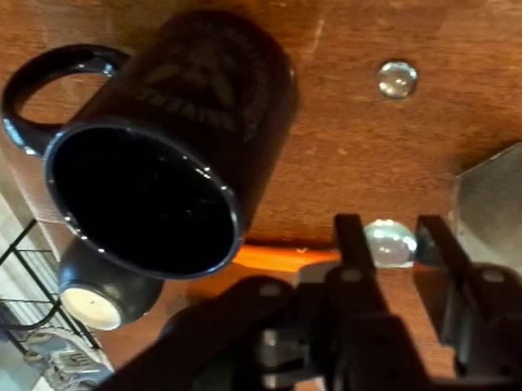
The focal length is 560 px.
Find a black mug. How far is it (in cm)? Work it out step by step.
Pixel: (192, 78)
Endpoints: (136, 54), (197, 277)
Apparent size = √((197 − 136)² + (277 − 54)²) = 231 px
True size ≈ 9.5 cm
Distance = focal length × true size ÷ apparent size = 560 × 9.5 ÷ 231 = 23.0 cm
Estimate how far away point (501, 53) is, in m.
0.240
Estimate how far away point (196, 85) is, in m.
0.215
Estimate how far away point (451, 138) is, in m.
0.273
